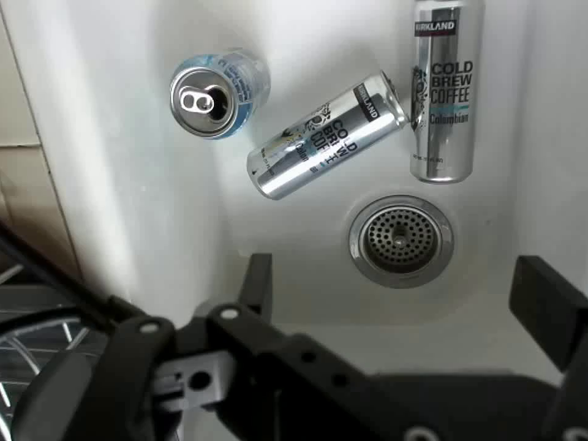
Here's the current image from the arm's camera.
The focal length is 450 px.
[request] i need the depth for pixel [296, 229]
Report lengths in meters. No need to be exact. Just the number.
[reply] 0.52
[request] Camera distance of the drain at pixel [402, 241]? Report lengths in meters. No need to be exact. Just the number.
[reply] 0.50
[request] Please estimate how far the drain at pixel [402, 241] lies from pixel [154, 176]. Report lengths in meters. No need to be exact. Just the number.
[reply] 0.28
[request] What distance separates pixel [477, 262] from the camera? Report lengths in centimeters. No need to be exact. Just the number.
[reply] 49
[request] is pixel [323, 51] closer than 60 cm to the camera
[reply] yes
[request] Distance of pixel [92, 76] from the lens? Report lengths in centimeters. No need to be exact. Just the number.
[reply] 29
